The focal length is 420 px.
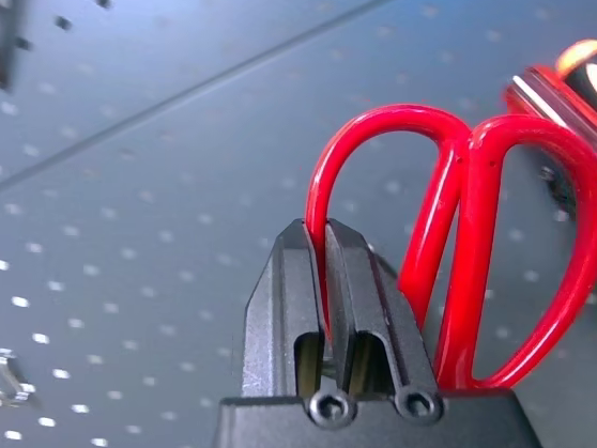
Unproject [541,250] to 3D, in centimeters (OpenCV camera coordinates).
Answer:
(12.6, 1.4, 21.6)

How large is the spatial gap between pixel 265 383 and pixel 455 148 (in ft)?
0.249

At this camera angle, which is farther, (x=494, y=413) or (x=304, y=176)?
(x=304, y=176)

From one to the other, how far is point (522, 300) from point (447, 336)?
135 mm

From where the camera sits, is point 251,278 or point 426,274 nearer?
point 426,274

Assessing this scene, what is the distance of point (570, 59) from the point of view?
0.636ft

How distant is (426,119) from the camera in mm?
114

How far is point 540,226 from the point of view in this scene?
0.705ft

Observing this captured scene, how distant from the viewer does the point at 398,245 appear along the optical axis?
0.719ft

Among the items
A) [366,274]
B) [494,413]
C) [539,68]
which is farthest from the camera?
[539,68]

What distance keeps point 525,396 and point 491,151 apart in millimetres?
180

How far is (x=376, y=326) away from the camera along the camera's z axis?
8.6cm

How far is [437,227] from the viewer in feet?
0.361

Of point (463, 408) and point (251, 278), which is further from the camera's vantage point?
point (251, 278)

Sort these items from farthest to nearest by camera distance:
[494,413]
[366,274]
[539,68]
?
1. [539,68]
2. [366,274]
3. [494,413]

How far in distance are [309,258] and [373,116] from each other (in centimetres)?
4.4

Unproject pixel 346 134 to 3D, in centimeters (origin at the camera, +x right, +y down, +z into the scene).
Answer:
(1.3, -2.5, 11.9)

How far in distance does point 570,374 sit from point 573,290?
139 millimetres

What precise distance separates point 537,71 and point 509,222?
74 millimetres

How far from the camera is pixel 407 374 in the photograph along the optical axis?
0.076 m

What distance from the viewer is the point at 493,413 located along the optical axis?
0.208 ft

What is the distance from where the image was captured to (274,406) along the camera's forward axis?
0.205ft

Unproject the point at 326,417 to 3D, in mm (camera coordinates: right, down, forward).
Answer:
(4, 29, 63)
